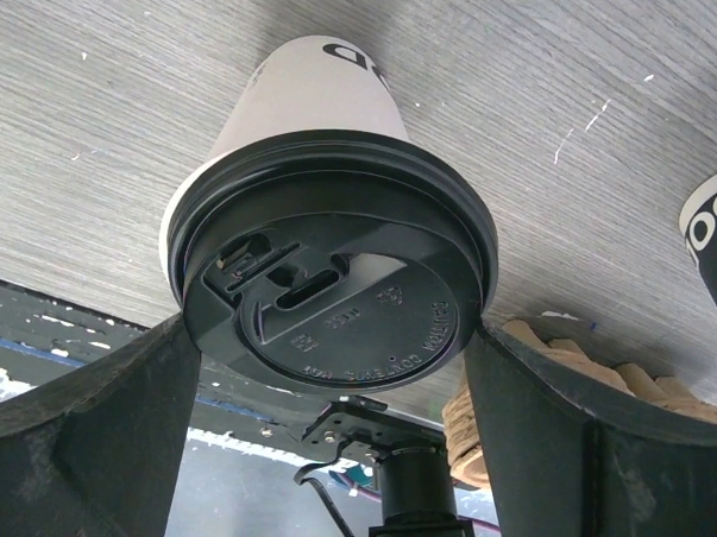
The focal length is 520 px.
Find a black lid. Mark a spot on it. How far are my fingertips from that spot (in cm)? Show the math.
Where the fingertips would meet: at (332, 320), depth ≈ 14.9 cm
Black lid: at (333, 233), depth ≈ 11.4 cm
Ahead = object depth − fingertip depth = 11.4 − 14.9 = -3.5 cm
Right of the fingertips ≈ 0.1 cm
Down from the fingertips ≈ -2.4 cm
Straight-line distance = √(ahead² + right² + down²) = √((-3.5)² + 0.1² + (-2.4)²) = 4.2 cm
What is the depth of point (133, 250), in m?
0.30
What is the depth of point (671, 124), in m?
0.24
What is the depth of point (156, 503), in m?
0.11
